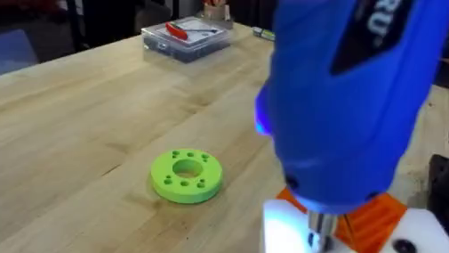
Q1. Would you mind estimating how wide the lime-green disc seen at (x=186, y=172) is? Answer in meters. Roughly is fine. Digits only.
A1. 0.08

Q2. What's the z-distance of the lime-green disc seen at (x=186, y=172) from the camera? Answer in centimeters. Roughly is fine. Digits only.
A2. 42

